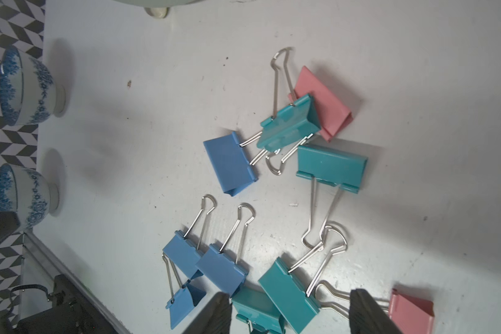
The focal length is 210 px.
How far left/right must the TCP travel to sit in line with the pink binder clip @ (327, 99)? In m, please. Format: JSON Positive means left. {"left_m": -0.033}
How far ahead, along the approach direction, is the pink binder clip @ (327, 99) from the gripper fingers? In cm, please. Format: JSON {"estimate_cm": 9.0}
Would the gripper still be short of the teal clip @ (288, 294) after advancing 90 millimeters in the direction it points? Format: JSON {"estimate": false}
